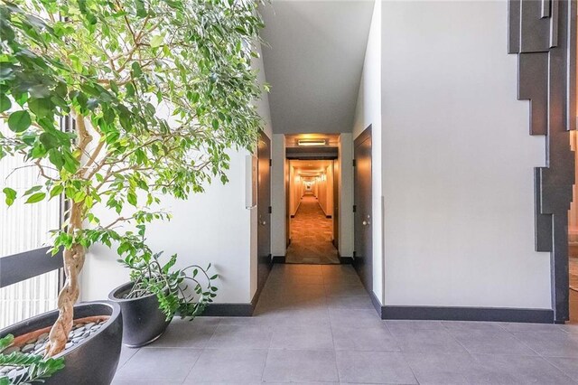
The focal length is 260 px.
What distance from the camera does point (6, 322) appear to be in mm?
2281

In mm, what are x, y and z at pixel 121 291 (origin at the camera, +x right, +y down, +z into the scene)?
(-1578, 932, 2479)

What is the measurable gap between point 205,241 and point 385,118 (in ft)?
7.79

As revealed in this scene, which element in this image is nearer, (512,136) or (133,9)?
(133,9)

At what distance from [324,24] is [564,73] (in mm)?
2630

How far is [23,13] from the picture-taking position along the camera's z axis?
27.7 inches

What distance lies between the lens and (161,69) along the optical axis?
50.1 inches

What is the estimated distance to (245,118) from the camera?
5.62ft

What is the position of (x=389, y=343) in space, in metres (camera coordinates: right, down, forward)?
(0.90, 1.35, 2.35)

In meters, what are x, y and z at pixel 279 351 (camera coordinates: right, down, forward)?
(-0.08, 1.35, 2.24)

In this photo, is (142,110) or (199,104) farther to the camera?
(199,104)

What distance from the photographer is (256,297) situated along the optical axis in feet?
10.3

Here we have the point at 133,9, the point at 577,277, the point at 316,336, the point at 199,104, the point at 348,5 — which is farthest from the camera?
the point at 577,277

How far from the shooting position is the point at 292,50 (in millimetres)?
3557

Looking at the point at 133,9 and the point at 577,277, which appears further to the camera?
the point at 577,277

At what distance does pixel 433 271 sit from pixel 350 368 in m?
1.42

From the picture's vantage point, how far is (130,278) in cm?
271

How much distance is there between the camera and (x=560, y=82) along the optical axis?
2.73m

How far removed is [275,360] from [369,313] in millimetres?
1310

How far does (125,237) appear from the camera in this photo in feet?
5.36

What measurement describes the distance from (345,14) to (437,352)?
3.70m

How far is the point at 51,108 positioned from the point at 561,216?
3.97 m

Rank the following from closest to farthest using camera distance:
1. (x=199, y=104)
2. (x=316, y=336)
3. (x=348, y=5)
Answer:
(x=199, y=104), (x=316, y=336), (x=348, y=5)
